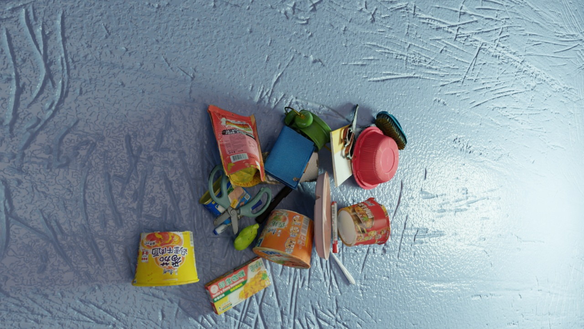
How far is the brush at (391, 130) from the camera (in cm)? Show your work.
Edge pixels: (377, 113), (406, 143)
Real size across the line of sight ≈ 13.3 cm
Size in the image = √((406 - 377)² + (143 - 113)²) = 42 px
Focal length ≈ 420 px
Depth = focal length × real size / size in the image = 420 × 13.3 / 42 = 133.0 cm
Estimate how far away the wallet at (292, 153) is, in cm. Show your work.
Edge pixels: (301, 134), (277, 180)
Real size across the line of sight ≈ 13.0 cm
Size in the image = √((301 - 277)² + (180 - 134)²) = 52 px
Depth = focal length × real size / size in the image = 420 × 13.0 / 52 = 105.0 cm
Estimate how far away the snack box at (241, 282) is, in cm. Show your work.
Edge pixels: (210, 301), (266, 270)
Real size across the line of sight ≈ 15.9 cm
Size in the image = √((266 - 210)² + (301 - 270)²) = 64 px
Depth = focal length × real size / size in the image = 420 × 15.9 / 64 = 104.3 cm
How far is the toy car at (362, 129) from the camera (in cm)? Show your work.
Edge pixels: (354, 138), (375, 124)
Real size across the line of sight ≈ 7.7 cm
Size in the image = √((375 - 354)² + (138 - 124)²) = 25 px
Depth = focal length × real size / size in the image = 420 × 7.7 / 25 = 129.4 cm
